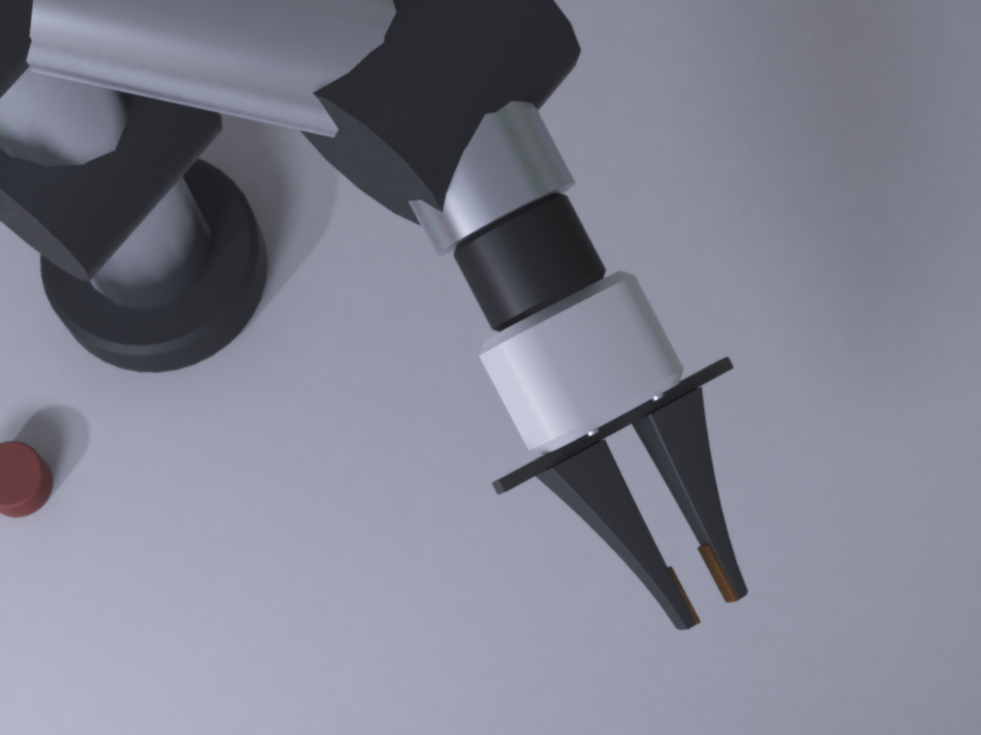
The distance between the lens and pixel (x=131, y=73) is 859mm.
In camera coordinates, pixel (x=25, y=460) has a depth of 1085mm.
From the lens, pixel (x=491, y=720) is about 1042mm away.
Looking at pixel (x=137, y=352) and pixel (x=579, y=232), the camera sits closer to pixel (x=579, y=232).
